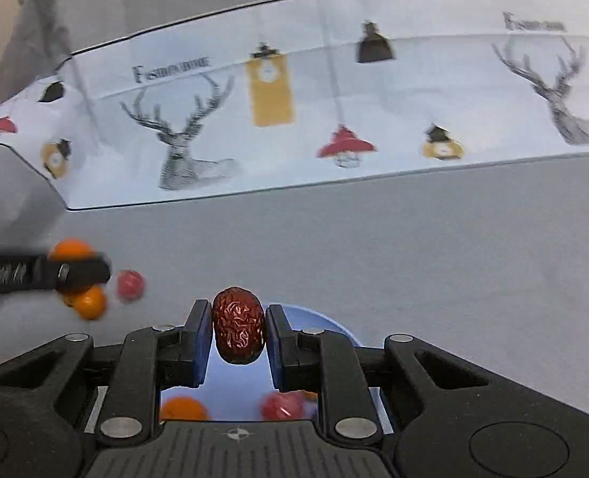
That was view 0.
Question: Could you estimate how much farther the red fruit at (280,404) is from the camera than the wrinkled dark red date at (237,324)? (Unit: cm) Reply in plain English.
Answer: Estimated 12.8 cm.

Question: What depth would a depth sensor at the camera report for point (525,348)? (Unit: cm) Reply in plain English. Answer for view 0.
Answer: It's about 28.5 cm away.

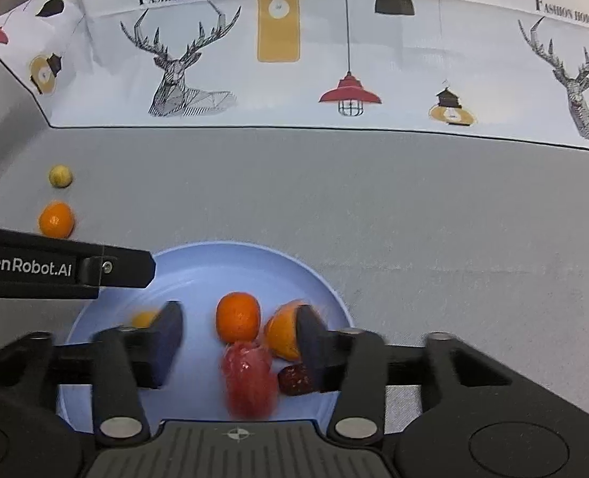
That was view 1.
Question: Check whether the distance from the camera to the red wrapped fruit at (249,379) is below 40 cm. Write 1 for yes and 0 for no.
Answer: 1

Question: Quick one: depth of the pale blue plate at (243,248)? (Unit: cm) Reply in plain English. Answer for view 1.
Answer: The pale blue plate at (243,248) sits about 30.7 cm away.

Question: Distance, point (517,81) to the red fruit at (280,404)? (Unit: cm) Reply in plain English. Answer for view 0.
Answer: Roughly 57.2 cm.

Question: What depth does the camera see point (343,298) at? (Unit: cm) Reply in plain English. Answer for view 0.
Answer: It's 36.6 cm away.

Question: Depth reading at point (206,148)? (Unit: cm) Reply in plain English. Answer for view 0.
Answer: 58.4 cm or so.

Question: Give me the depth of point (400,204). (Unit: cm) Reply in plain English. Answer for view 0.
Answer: Close to 45.4 cm.

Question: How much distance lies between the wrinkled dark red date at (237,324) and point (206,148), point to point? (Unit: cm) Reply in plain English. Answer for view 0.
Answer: I'd say 49.4 cm.

